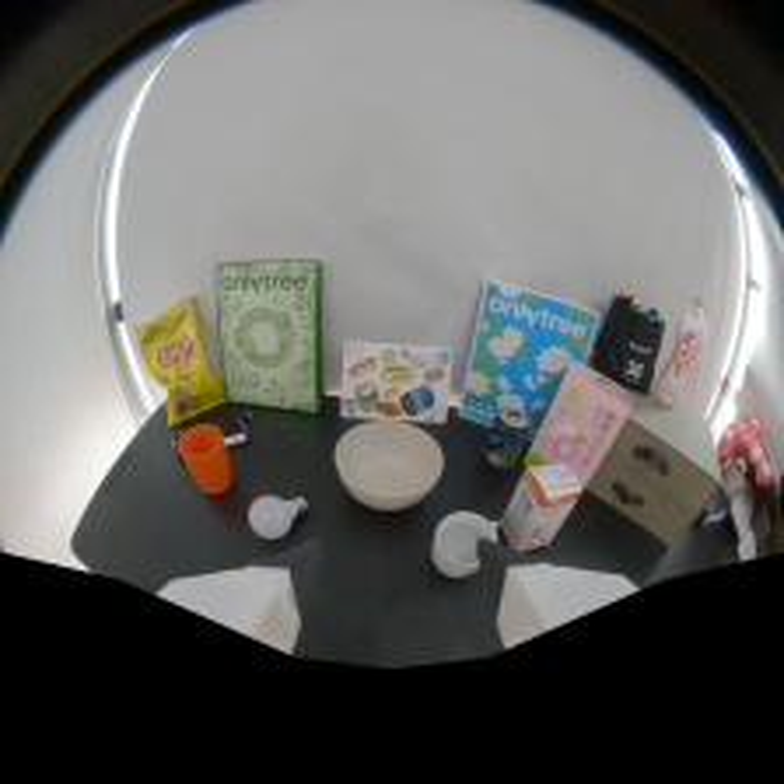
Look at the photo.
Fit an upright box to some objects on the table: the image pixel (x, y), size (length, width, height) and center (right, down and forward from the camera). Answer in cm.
1. white light bulb: [271, 516], [8.1, 4.6, 6.4], [-14.7, 16.4, 36.1] cm
2. white cup: [456, 540], [8.0, 7.1, 7.3], [8.2, 19.7, 33.2] cm
3. orange cup: [201, 449], [7.3, 7.3, 9.2], [-28.3, 10.9, 40.0] cm
4. beige bowl: [386, 467], [14.9, 14.7, 7.8], [-0.2, 11.8, 43.4] cm

